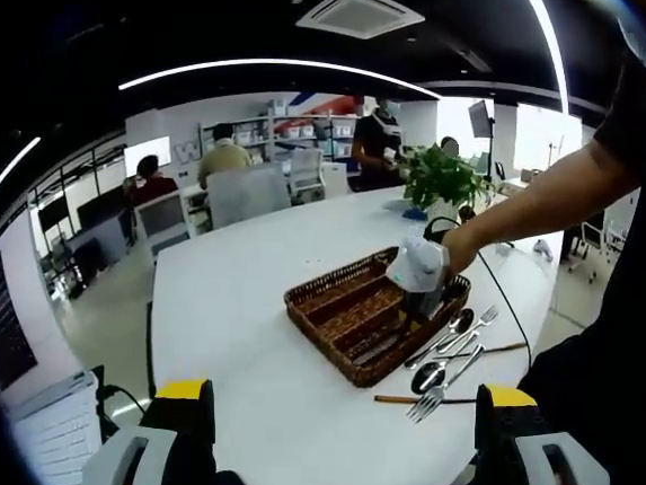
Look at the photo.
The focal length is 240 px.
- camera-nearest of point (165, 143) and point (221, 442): point (221, 442)
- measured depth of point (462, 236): 0.30 meters
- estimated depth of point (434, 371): 0.32 meters
